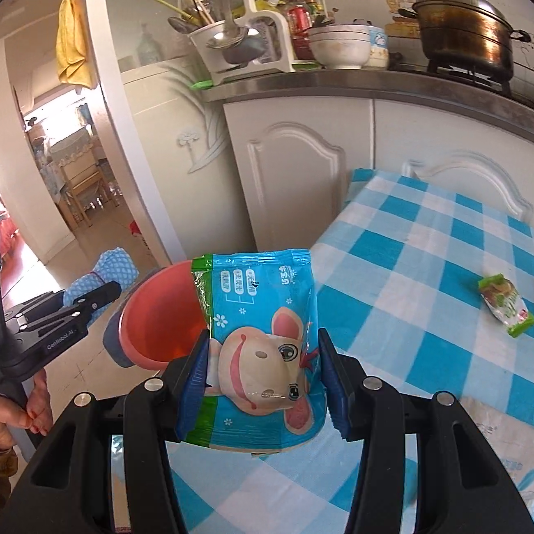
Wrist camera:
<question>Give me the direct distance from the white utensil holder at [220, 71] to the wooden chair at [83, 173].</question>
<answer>Estimated: 2116 millimeters.</answer>
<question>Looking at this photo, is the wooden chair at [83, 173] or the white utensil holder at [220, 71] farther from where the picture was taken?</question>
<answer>It would be the wooden chair.</answer>
